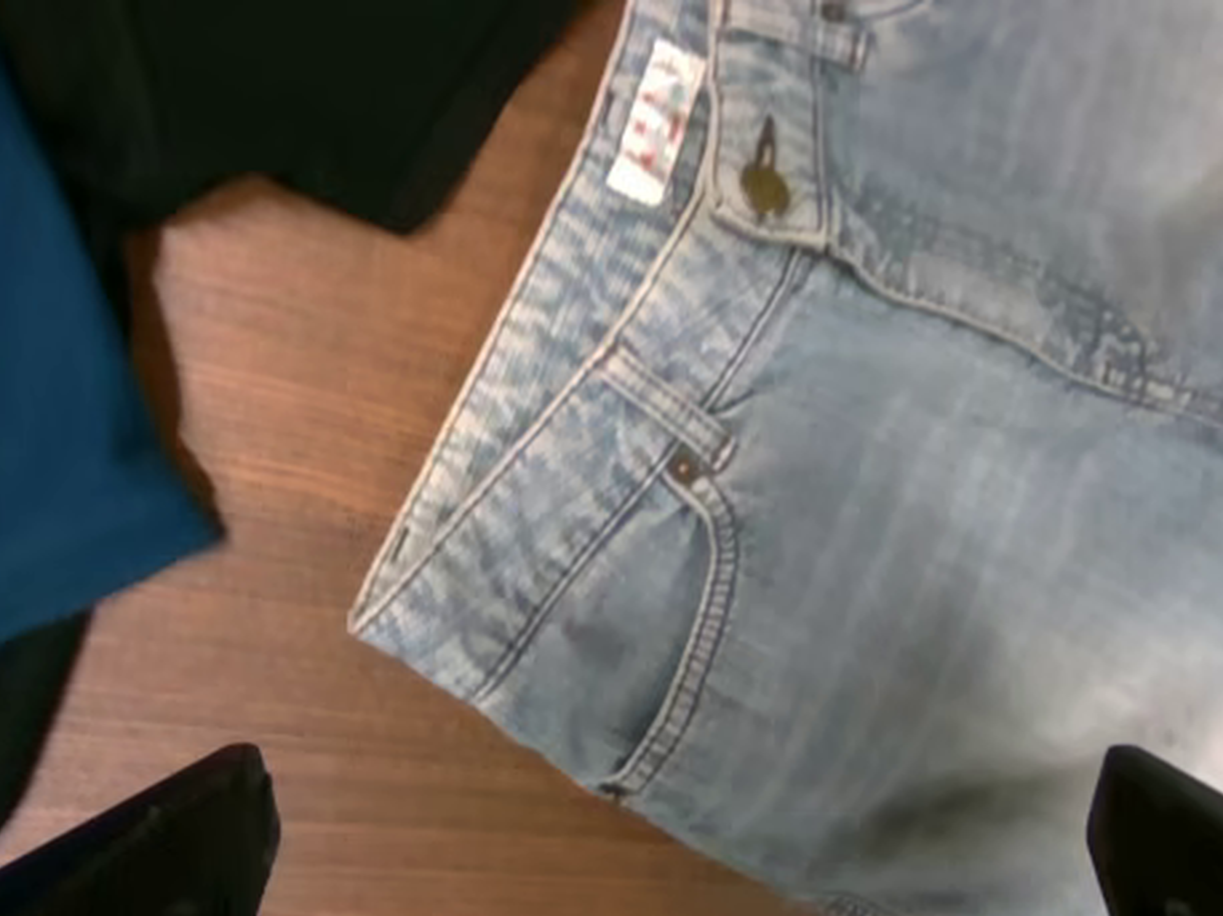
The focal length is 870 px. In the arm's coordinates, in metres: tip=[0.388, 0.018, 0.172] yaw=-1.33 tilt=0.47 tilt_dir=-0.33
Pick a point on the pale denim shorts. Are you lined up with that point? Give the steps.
Pale denim shorts: at (887, 522)
Where the gripper would land: (530, 551)
Gap right in the image ≈ 0.125 m
Gap up in the image ≈ 0.007 m
Image right, in the arm's axes = (cos(yaw), sin(yaw)) = (cos(-1.33), sin(-1.33)) = (0.238, -0.971)
Image up, in the arm's axes = (-sin(yaw), cos(yaw)) = (0.971, 0.238)
Move = gap right × image right + gap up × image up = 0.125 × (0.238, -0.971) + 0.007 × (0.971, 0.238) = (0.037, -0.120) m
Target = tip + move = (0.388, 0.018) + (0.037, -0.120) = (0.425, -0.102) m
Distance to move = √(0.037² + (-0.120)²) = 0.126 m
Lined up (within 0.02 m)? 0.126 ≥ 0.02, so no
